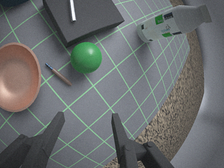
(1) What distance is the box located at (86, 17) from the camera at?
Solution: 0.112 m
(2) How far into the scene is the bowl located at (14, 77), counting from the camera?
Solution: 0.091 m
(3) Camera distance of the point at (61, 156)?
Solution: 0.138 m
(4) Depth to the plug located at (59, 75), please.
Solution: 0.124 m
